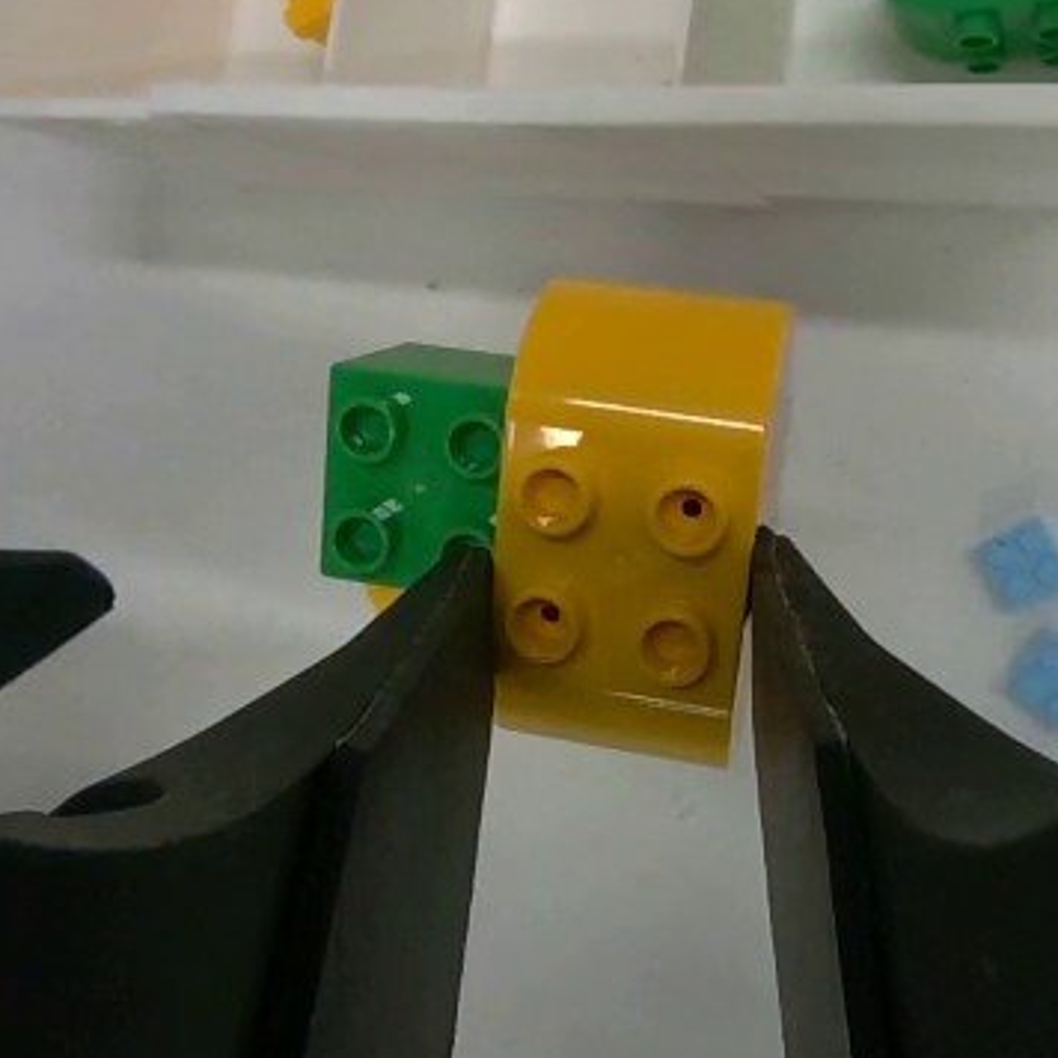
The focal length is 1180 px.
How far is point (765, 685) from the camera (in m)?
0.12
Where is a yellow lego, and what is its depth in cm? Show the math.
Position in the image: (643, 399)
Opposite edges: (594, 740), (660, 293)
Size in pixels = sqrt((660 - 594)**2 + (740 - 293)**2) = 452 px
Actual size ~ 5.5 cm
Depth = focal length * actual size / size in pixels = 1180 * 5.5 / 452 = 14.4 cm
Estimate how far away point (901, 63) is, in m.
0.28
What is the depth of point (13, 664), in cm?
21.3
